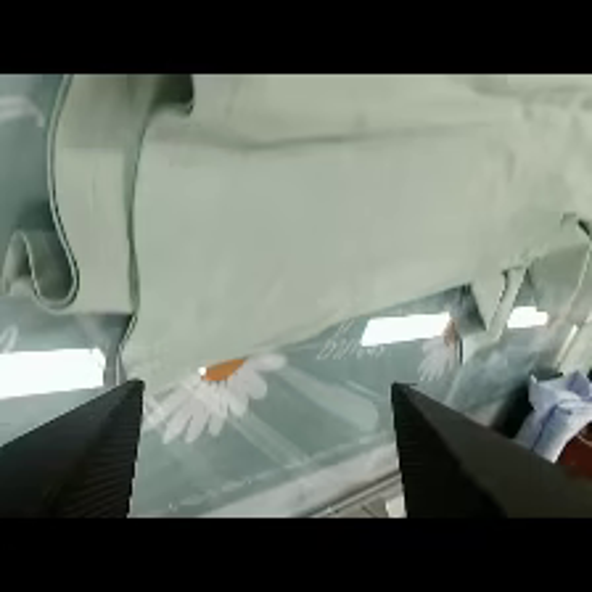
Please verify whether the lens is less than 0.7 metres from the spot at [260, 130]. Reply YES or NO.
YES.

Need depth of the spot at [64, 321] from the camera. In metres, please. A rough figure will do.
Approximately 0.27 metres.

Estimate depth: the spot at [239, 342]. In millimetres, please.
That's 354 millimetres.

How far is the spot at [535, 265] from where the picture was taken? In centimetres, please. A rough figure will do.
It's 65 centimetres away.

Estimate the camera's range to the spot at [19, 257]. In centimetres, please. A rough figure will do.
Approximately 24 centimetres.

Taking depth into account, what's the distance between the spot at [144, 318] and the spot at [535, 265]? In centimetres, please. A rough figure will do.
About 48 centimetres.

